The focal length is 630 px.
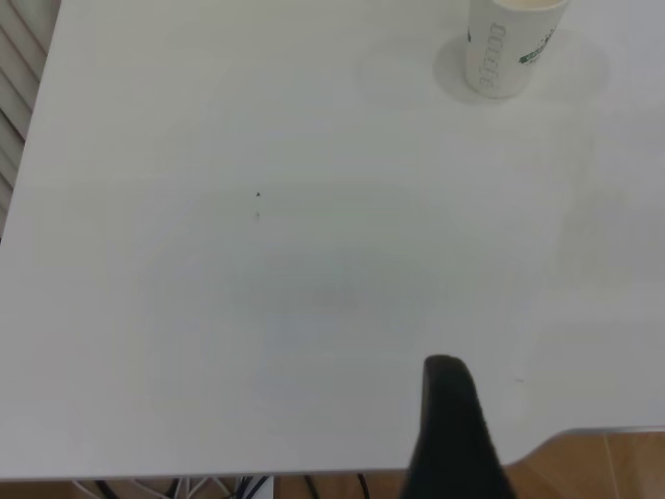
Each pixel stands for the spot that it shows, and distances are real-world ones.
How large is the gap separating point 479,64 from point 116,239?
345 mm

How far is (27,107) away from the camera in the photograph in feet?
2.197

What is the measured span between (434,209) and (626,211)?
0.158m

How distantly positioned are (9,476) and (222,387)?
0.521ft

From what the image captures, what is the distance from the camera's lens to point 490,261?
0.519 m

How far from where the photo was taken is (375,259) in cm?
52.2

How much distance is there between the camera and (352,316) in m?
0.501

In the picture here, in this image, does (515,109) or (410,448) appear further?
(515,109)

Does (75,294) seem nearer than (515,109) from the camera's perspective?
Yes

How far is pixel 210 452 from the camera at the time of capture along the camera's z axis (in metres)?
0.458

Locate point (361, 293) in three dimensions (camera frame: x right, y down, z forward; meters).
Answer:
(0.017, 0.029, 0.509)

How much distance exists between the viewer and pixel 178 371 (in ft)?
1.588

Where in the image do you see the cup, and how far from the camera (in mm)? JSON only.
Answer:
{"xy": [511, 47], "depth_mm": 518}

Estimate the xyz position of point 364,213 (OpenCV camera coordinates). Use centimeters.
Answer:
(2.1, -3.7, 54.1)

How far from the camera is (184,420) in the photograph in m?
0.468

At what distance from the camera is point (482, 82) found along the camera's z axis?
57.6 cm

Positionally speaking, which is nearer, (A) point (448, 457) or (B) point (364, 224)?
(A) point (448, 457)

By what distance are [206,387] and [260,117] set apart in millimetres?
253
